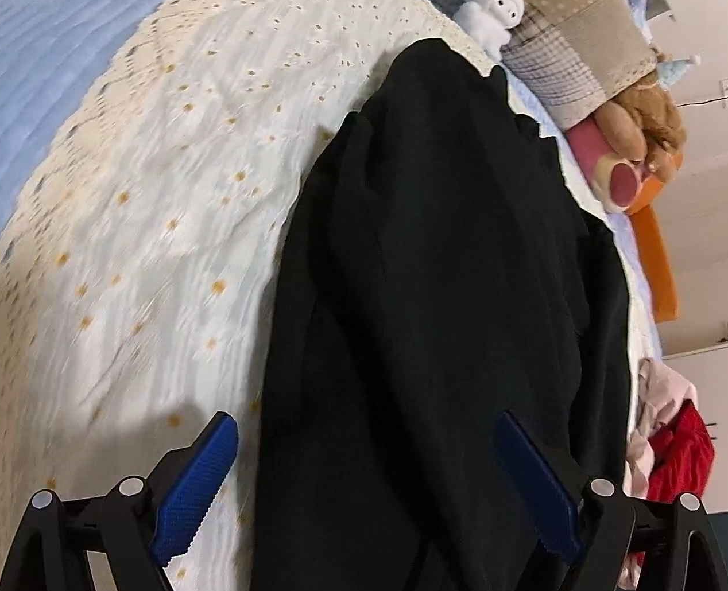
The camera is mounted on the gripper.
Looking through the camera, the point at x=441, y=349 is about 0.194 m away.
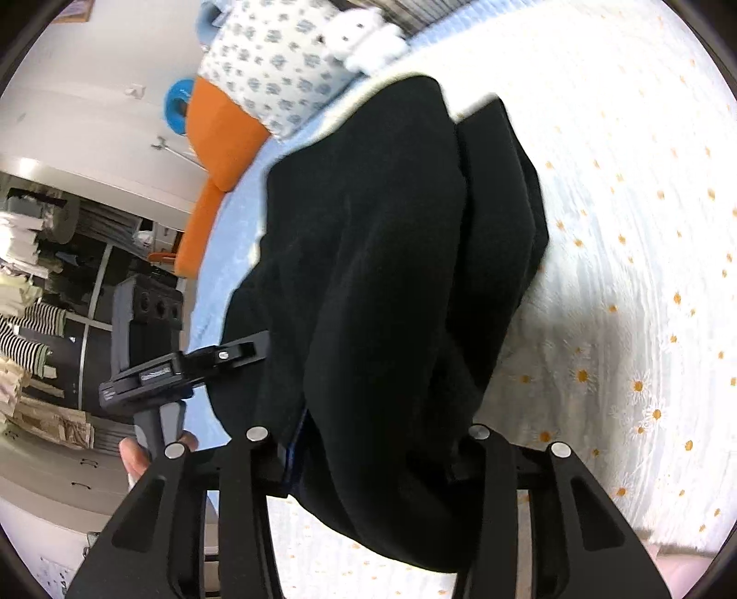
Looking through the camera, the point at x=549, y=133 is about 0.144 m away.
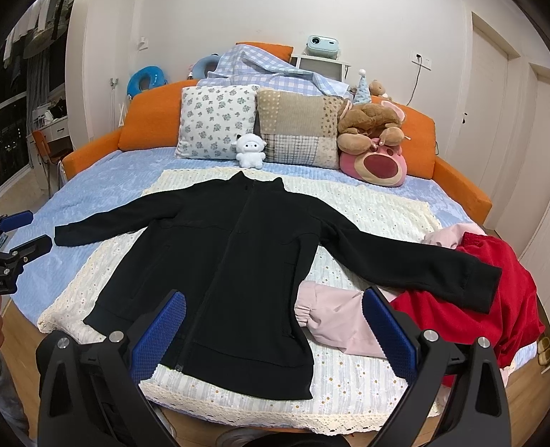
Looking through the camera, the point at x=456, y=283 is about 0.285 m away.
